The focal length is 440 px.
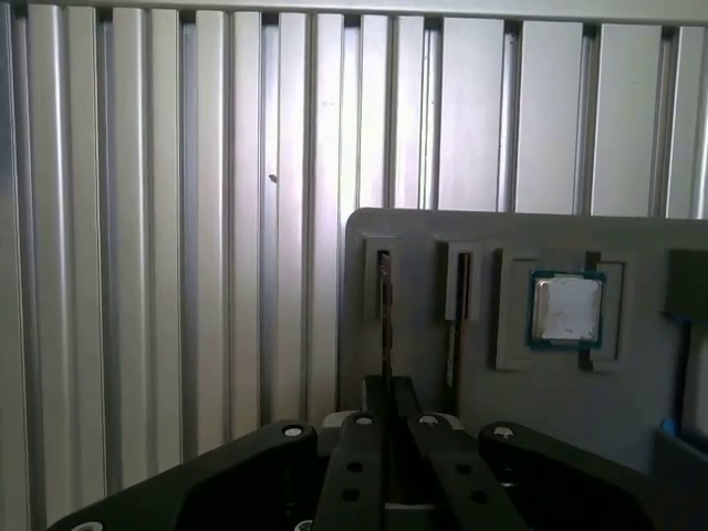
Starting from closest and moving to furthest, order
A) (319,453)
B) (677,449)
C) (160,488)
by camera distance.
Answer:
(160,488), (319,453), (677,449)

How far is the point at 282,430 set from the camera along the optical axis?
0.11 metres

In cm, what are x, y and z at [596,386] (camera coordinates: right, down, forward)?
(12.0, 5.8, 21.6)

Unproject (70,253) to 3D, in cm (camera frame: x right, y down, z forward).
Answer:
(-14.0, -0.8, 21.4)

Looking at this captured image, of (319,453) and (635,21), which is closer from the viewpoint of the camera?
(319,453)

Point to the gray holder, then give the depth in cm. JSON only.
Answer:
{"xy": [420, 226], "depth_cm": 20.6}

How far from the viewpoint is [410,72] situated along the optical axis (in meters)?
0.21

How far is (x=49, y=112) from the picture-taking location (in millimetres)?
208

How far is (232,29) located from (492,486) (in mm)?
217

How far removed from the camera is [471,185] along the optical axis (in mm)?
214

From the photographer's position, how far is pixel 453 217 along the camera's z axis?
207 mm

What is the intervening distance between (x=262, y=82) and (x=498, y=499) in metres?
0.20

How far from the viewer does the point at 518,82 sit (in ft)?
0.69

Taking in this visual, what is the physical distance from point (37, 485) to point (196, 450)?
0.08m

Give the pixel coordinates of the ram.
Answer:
[386, 320]

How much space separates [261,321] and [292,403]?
45 mm

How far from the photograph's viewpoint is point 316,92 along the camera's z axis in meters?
0.21

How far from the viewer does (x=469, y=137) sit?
0.21 metres

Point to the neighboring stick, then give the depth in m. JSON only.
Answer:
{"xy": [457, 320], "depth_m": 0.204}

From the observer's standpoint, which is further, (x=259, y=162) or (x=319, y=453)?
(x=259, y=162)
